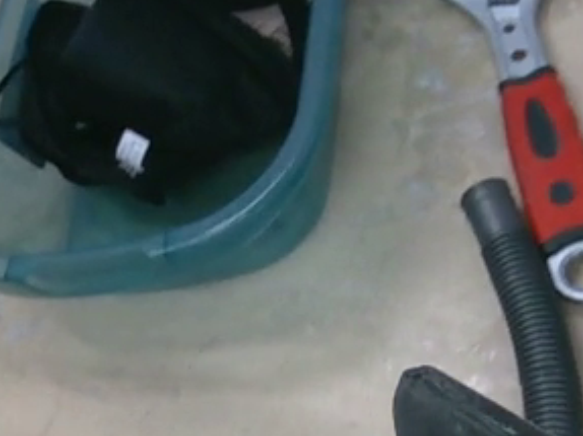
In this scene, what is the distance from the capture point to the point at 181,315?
0.51 meters

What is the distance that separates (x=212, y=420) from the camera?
18.09 inches

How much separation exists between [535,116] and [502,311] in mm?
105

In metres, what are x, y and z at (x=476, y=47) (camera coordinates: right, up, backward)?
(0.100, 0.094, -0.522)

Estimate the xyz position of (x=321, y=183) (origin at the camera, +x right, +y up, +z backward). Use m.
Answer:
(0.014, 0.018, -0.485)

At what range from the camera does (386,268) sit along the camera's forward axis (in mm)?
467

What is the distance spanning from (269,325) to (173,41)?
0.525 ft

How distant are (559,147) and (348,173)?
115 mm

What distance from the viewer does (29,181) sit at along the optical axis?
1.868ft

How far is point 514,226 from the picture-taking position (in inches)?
16.81

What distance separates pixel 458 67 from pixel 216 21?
138 mm

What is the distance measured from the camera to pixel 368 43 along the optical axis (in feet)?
1.83

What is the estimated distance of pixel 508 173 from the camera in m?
0.47

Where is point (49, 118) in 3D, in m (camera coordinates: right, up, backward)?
(-0.145, 0.059, -0.519)

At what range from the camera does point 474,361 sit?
42.1 centimetres

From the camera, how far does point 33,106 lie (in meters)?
0.54

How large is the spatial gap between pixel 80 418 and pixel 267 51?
0.23m
